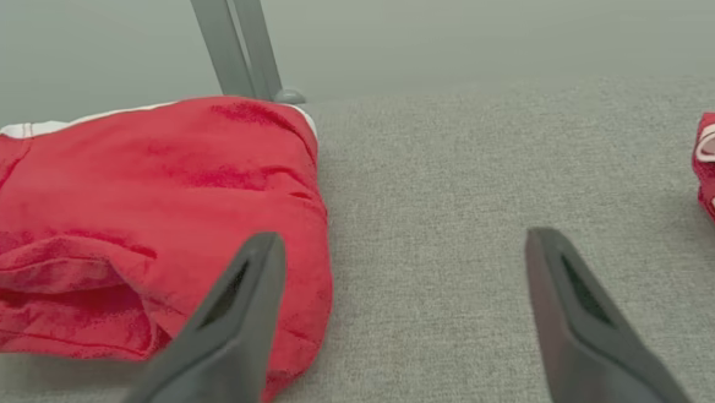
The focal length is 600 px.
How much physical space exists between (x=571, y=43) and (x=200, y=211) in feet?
1.91

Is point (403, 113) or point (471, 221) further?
point (403, 113)

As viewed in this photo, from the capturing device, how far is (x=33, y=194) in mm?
261

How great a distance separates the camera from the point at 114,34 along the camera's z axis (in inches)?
28.71

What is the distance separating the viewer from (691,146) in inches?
12.59

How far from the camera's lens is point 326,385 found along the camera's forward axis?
0.756 feet

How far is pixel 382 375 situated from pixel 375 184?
0.12 metres

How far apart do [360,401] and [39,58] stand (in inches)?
27.80

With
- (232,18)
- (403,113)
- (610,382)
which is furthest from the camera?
(232,18)

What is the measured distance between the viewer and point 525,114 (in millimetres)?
376

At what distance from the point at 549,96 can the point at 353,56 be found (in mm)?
378

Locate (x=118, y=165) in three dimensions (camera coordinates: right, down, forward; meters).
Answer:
(-0.112, -0.016, 0.287)

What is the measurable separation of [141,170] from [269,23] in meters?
0.47

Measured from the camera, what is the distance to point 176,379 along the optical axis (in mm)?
79

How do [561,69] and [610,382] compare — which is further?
[561,69]

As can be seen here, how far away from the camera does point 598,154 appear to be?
1.061 ft

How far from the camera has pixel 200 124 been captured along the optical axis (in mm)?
302

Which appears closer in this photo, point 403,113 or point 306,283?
point 306,283

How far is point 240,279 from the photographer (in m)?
0.10

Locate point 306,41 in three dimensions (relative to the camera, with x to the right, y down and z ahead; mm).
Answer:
(-60, -190, 721)

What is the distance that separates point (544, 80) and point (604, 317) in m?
0.35

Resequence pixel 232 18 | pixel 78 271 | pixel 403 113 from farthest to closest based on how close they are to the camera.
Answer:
pixel 232 18 → pixel 403 113 → pixel 78 271

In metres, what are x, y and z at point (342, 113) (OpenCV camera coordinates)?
(-0.011, -0.060, 0.416)
